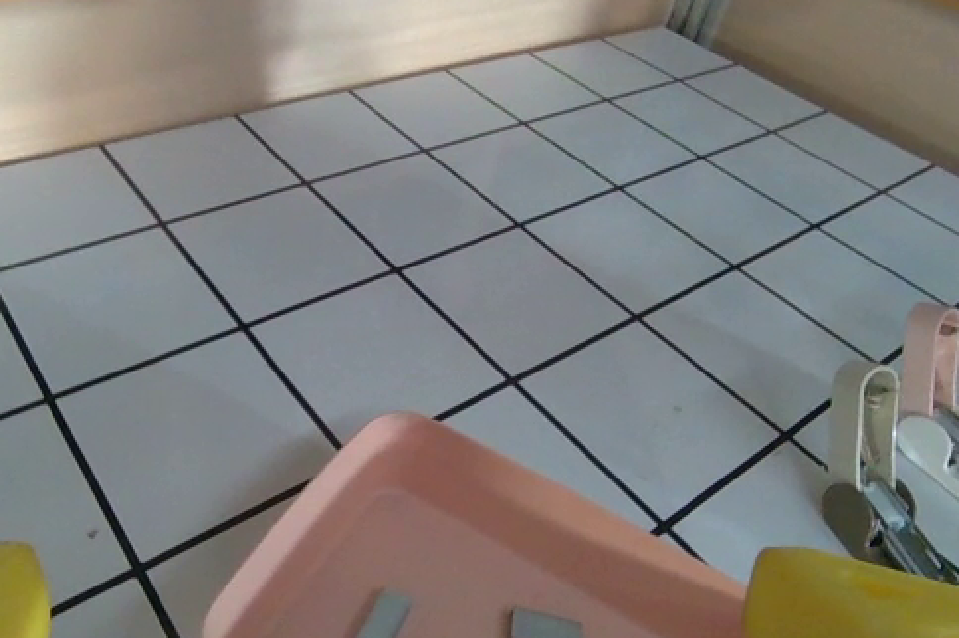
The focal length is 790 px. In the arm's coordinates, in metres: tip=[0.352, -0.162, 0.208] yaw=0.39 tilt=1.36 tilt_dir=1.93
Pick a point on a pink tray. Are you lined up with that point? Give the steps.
Pink tray: at (274, 595)
Where the gripper would land if it went straight down: below the picture
Error right in the picture ~ -0.021 m
Error up in the picture ~ 0.107 m
Picture right, in the arm's axes = (cos(yaw), sin(yaw)) = (cos(0.39), sin(0.39)) = (0.925, 0.380)
Picture up, in the arm's axes = (-sin(yaw), cos(yaw)) = (-0.380, 0.925)
Move = error right * picture right + error up * picture up = -0.021 * (0.925, 0.380) + 0.107 * (-0.380, 0.925) = (-0.060, 0.091) m
Target = tip + move = (0.352, -0.162) + (-0.060, 0.091) = (0.292, -0.071) m
Distance to move = sqrt((-0.060)**2 + 0.091**2) = 0.109 m
Lined up (within 0.02 m)? 0.109 >= 0.02, so no
